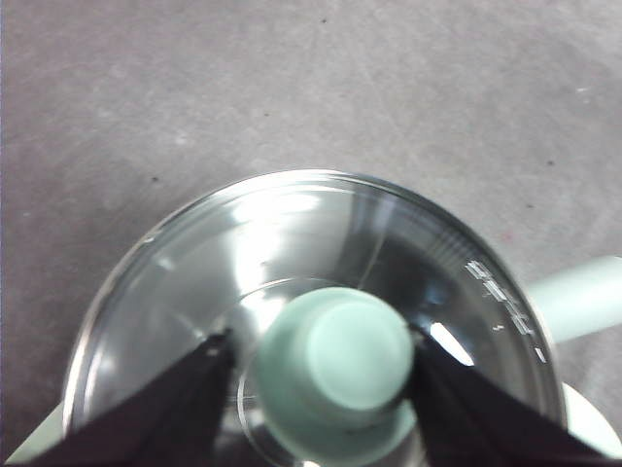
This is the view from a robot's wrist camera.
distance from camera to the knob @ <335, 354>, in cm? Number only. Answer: 10.6
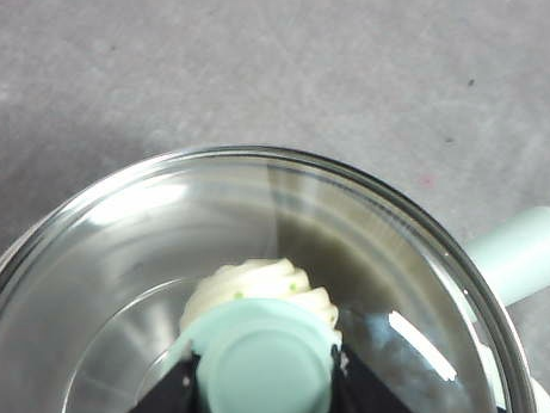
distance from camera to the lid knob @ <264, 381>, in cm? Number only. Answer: 10.3
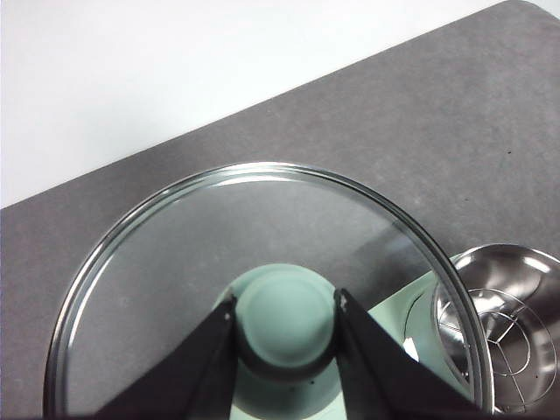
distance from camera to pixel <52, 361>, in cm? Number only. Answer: 13.6
